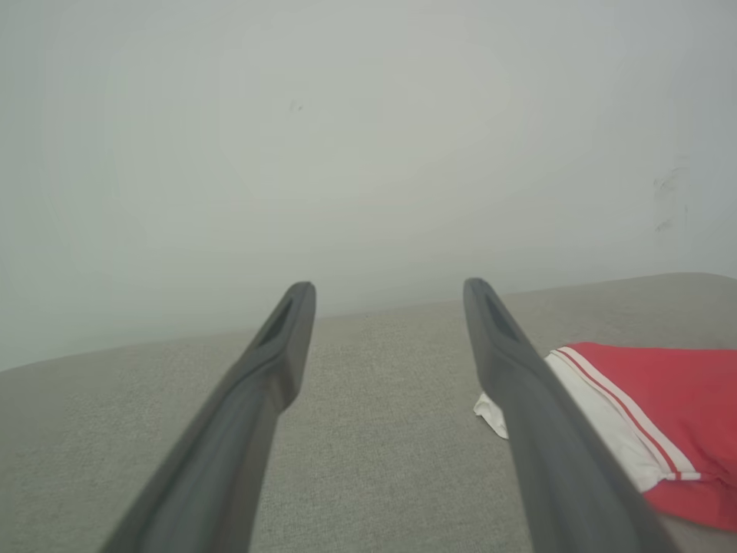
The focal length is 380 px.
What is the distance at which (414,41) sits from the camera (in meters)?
0.54

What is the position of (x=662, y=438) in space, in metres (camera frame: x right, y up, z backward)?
(0.212, -0.118, -0.249)

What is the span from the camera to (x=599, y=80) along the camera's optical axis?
60.0 centimetres

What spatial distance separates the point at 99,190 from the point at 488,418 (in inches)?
23.31

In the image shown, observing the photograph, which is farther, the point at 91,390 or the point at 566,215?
the point at 566,215

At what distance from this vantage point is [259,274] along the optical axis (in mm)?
646

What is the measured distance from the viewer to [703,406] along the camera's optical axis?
0.25 metres

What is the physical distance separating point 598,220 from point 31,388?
2.926 feet

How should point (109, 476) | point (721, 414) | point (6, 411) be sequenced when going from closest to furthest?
point (721, 414), point (109, 476), point (6, 411)

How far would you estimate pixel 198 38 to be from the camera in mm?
500

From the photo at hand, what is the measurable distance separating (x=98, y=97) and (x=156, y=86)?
74 millimetres

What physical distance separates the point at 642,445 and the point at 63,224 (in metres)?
0.74

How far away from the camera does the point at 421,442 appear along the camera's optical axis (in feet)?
0.97

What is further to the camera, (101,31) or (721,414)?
(101,31)

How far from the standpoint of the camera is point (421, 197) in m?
0.64

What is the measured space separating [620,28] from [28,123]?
90.1cm

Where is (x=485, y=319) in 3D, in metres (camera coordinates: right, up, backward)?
(0.028, -0.010, -0.087)

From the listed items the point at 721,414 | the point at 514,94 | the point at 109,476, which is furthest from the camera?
the point at 514,94

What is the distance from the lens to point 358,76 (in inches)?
21.53

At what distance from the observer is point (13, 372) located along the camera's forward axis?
435 mm

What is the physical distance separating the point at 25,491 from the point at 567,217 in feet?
2.65

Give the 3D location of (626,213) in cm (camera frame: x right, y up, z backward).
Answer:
(53.1, 13.0, -71.7)
